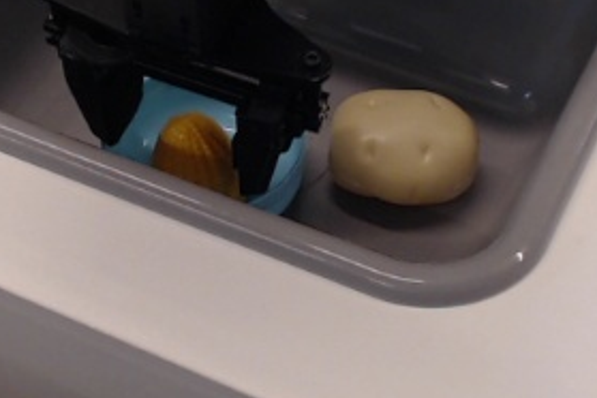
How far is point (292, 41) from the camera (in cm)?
41.3
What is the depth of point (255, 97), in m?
0.424
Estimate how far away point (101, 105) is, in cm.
45.2
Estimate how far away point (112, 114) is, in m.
0.464
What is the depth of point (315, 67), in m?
0.407
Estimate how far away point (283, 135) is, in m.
0.425
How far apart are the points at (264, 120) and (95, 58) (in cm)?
6.3
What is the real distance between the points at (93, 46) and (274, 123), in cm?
7.0
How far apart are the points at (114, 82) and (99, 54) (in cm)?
2.2
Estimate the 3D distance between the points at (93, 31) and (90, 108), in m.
0.032
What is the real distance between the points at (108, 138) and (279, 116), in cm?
8.0
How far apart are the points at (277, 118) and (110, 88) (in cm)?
7.0
